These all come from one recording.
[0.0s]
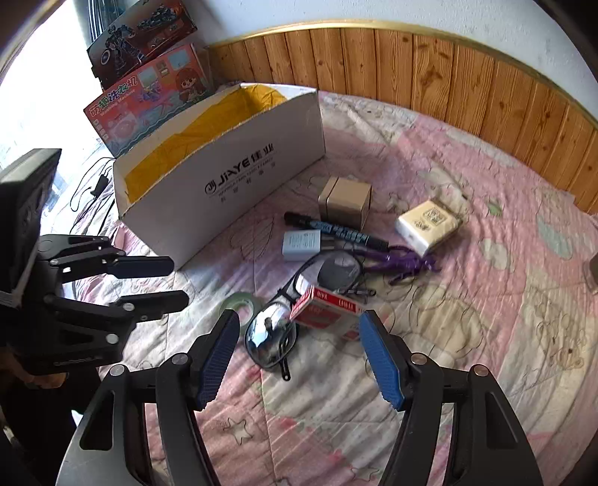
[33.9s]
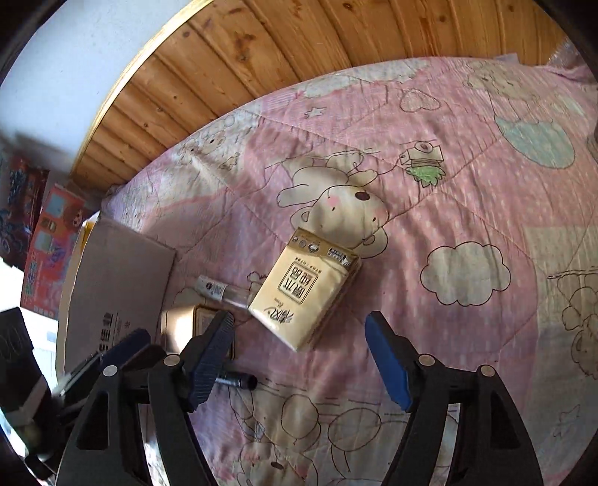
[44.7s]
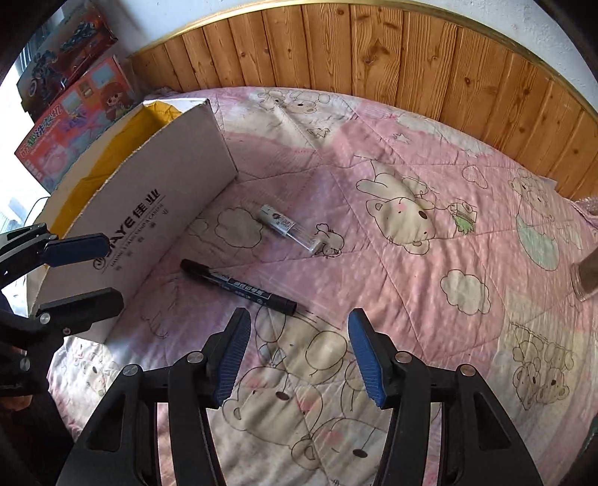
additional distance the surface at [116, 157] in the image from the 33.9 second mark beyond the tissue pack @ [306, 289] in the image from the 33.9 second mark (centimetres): 32.5
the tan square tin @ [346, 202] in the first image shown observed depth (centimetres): 24.3
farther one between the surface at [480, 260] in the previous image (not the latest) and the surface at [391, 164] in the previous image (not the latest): surface at [391, 164] in the previous image (not the latest)
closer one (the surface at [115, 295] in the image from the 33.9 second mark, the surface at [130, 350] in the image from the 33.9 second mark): surface at [130, 350] in the image from the 33.9 second mark
